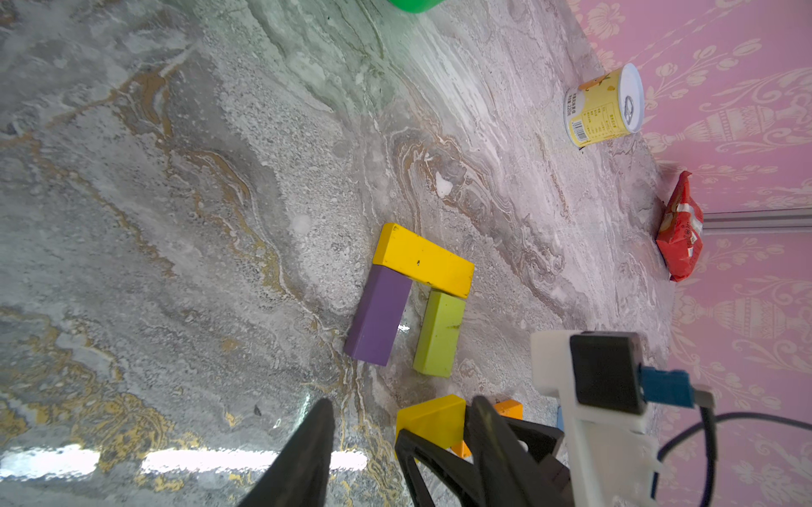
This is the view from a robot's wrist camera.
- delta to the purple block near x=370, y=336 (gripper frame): Left: 0.8 inches / down: 1.8 inches / forward: 3.3 inches.
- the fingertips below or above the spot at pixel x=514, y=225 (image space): Below.
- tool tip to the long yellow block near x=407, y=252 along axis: 4.8 inches.
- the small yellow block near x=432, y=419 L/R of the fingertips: Right.
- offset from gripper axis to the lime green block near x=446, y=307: Right: 1.4 inches / down: 2.2 inches.
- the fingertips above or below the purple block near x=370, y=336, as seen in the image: Below.
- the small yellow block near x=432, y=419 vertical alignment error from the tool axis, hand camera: Down: 4.2 inches.
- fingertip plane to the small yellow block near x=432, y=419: 2.7 inches.
